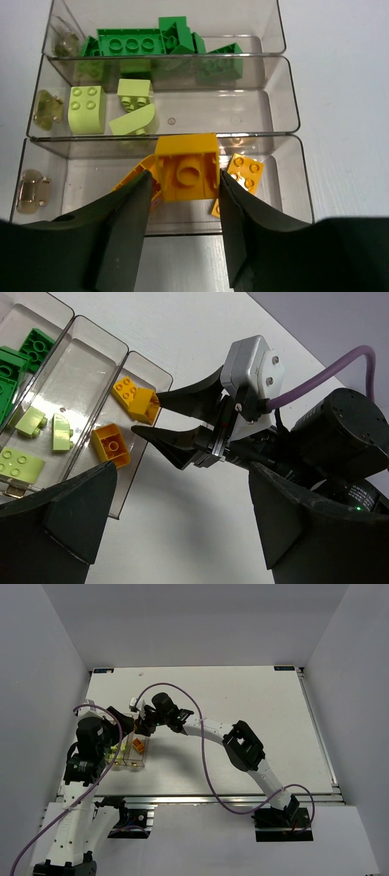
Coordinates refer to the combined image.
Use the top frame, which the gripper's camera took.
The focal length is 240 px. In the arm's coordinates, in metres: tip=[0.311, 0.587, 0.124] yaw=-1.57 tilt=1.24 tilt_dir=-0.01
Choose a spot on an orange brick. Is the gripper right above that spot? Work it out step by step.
Orange brick: at (187, 164)
Where the gripper would land: (184, 176)
Gap right in the image ≈ 0.001 m
Gap up in the image ≈ -0.001 m
Image right, in the arm's axes = (cos(yaw), sin(yaw)) = (cos(-1.57), sin(-1.57)) = (0.001, -1.000)
Image up, in the arm's axes = (-sin(yaw), cos(yaw)) = (1.000, 0.001)
Move = gap right × image right + gap up × image up = 0.001 × (0.001, -1.000) + (-0.001) × (1.000, 0.001) = (-0.001, -0.001) m
Goal = tip + move = (0.311, 0.587) + (-0.001, -0.001) = (0.310, 0.586) m
Distance to move = √((-0.001)² + (-0.001)²) = 0.001 m
Lined up (within 0.02 m)? 0.001 < 0.02, so yes
